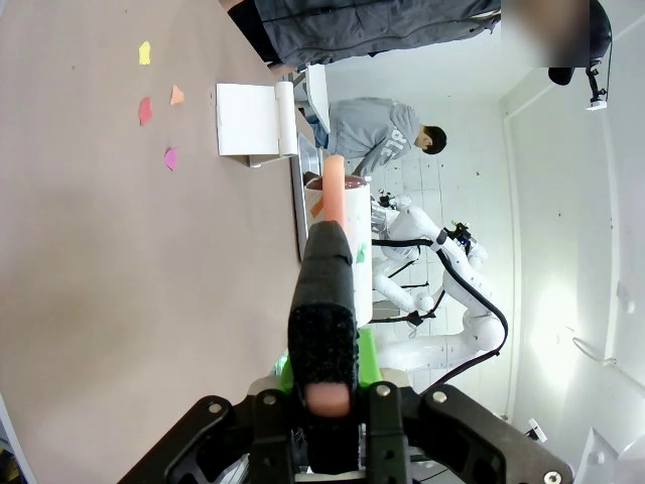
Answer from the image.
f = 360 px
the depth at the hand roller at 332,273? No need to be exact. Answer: 0.1 m.
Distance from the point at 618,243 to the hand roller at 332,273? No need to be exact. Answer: 2.6 m.
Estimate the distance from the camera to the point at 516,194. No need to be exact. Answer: 3.6 m.
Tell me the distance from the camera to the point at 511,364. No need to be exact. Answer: 3.8 m.
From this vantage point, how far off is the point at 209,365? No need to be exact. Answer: 0.4 m.
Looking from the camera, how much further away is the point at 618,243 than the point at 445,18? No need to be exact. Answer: 1.2 m.
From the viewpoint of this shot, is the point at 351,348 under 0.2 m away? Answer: Yes.
